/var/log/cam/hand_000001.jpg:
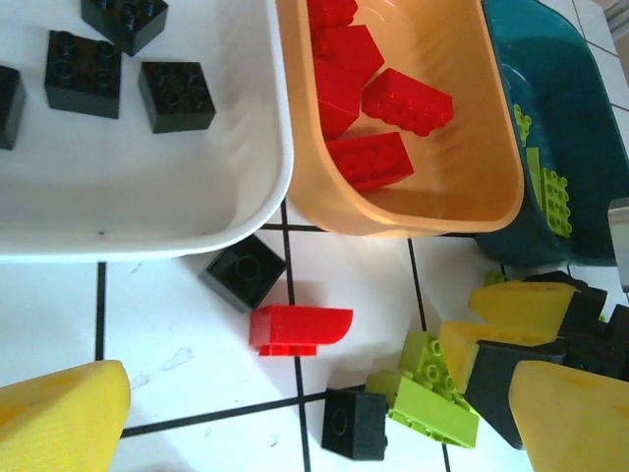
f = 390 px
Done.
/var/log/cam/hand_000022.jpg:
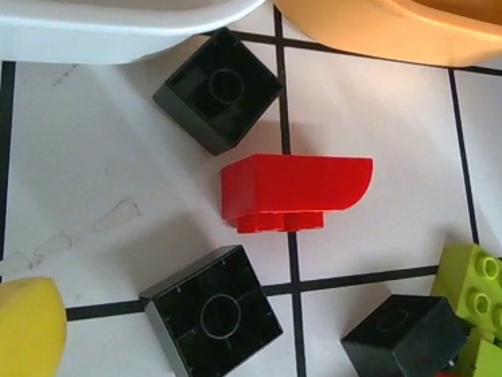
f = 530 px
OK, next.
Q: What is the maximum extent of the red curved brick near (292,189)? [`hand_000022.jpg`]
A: 5.2 centimetres
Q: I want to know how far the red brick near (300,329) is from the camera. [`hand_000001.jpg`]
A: 19.2 centimetres
